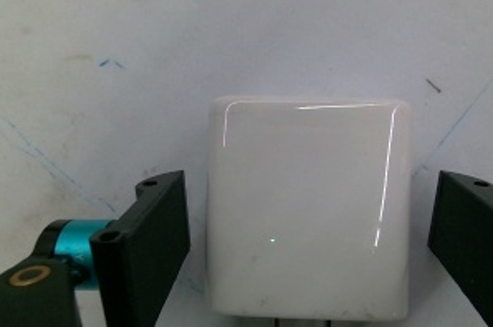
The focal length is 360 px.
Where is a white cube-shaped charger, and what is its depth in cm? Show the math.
Pixel: (308, 179)
Opposite edges: (306, 317), (310, 99)
Span in the image = √((310 - 306)² + (317 - 99)²) = 218 px
True span ≈ 4.9 cm
Distance from the camera = focal length · true span / span in the image = 360 · 4.9 / 218 = 8.1 cm
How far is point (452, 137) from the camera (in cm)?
10.3
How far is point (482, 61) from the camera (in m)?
0.103
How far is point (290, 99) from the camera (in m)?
0.081
